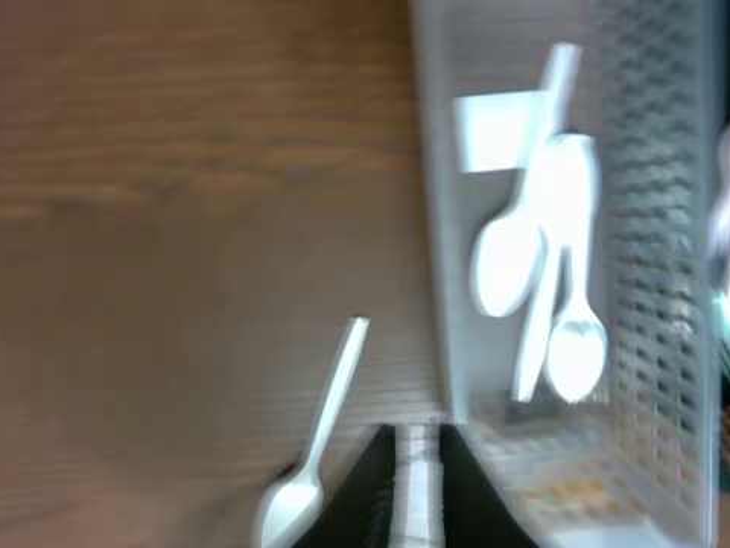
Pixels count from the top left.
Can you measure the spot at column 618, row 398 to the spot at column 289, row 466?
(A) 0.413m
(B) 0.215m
B
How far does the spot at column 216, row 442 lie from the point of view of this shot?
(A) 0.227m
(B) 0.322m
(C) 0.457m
B
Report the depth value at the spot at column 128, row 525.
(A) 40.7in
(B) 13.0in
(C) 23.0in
B
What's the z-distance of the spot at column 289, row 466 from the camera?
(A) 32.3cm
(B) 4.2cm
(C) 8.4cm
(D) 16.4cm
A
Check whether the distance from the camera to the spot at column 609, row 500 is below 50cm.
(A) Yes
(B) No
A
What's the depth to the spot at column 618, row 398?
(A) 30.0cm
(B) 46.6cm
A
